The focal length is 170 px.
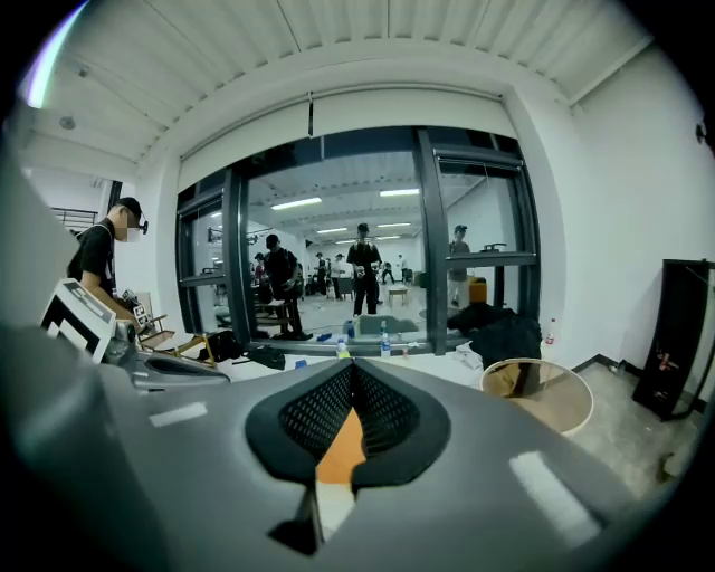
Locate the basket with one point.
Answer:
(572, 394)

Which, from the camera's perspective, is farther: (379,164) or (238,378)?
(379,164)

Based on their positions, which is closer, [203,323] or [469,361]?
[469,361]

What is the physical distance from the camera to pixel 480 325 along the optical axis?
48.00 inches

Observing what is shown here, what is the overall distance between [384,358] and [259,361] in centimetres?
93.8

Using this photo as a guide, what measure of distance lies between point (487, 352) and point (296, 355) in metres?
1.350

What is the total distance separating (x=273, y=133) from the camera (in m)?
1.027

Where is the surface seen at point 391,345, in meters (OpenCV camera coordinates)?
(0.259, 0.483, 1.200)

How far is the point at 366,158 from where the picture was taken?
2.446 meters

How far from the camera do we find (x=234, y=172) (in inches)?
46.25

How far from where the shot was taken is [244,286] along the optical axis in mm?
1376

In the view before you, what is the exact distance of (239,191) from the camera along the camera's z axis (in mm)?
1279

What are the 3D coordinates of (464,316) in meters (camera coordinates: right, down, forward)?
(0.944, 0.313, 1.325)

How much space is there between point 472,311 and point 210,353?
208.3cm

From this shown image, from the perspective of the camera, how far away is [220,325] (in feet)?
6.611

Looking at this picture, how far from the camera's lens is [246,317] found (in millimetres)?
1377

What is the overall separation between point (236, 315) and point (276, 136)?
153.0cm

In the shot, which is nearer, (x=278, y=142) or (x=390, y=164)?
(x=278, y=142)
